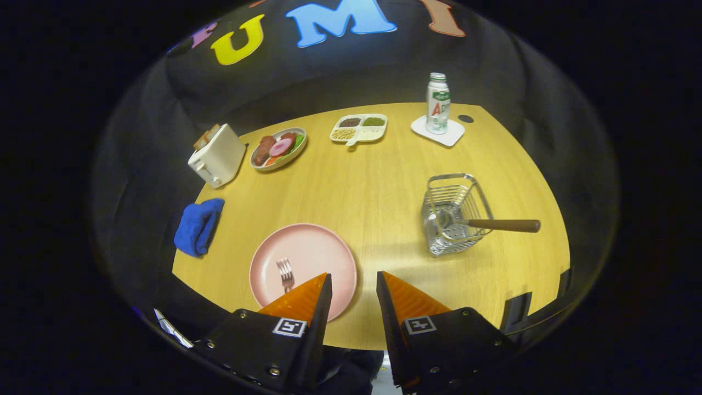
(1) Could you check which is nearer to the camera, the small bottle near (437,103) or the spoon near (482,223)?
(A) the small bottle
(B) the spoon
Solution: B
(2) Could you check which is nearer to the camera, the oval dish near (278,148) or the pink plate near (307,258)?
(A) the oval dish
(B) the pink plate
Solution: B
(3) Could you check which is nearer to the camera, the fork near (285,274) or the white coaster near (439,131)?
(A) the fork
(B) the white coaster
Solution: A
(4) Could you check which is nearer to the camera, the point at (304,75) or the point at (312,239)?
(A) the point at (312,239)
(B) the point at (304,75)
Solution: A
